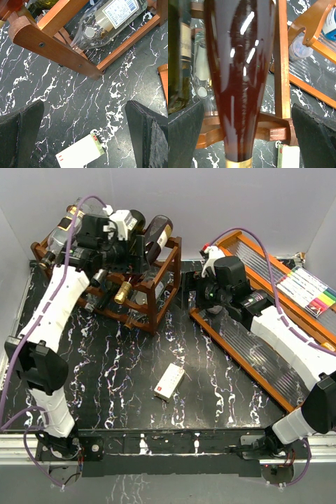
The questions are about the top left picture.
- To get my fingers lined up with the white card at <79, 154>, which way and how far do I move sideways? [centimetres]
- 2.5 cm to the left or so.
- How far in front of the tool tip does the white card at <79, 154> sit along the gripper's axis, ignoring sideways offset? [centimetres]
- About 2.5 cm, forward only.
